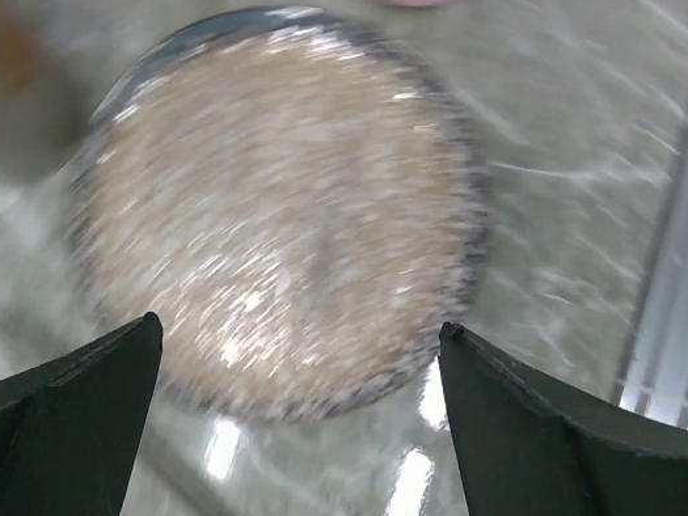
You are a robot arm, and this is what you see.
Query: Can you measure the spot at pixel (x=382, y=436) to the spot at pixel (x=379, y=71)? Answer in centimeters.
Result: Close to 24.5 centimeters.
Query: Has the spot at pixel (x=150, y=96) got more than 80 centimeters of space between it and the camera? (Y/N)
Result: N
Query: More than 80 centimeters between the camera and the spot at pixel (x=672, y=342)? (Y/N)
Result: N
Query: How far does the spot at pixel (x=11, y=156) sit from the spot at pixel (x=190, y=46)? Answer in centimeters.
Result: The distance is about 13.3 centimeters.
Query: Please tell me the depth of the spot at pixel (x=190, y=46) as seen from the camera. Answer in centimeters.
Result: Maybe 33.8 centimeters.
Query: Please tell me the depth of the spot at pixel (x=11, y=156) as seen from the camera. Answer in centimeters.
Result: Roughly 30.7 centimeters from the viewpoint.
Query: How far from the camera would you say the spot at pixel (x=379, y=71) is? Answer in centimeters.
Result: 34.2 centimeters from the camera.
